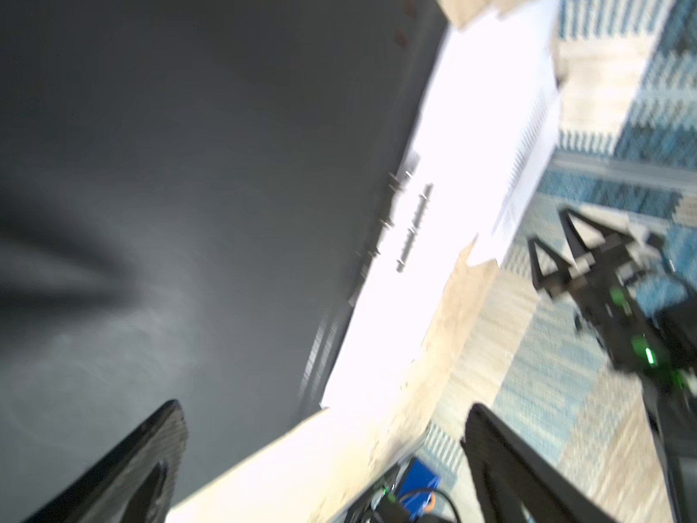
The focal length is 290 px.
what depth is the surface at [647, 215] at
Approx. 66.5 centimeters
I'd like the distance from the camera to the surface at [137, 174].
Approx. 9.5 centimeters
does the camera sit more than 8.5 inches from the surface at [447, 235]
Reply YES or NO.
YES
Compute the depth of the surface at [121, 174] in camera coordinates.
Approx. 9.1 centimeters
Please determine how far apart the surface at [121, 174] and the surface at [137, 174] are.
Approx. 0.5 centimeters
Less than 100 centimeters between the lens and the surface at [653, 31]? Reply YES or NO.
YES
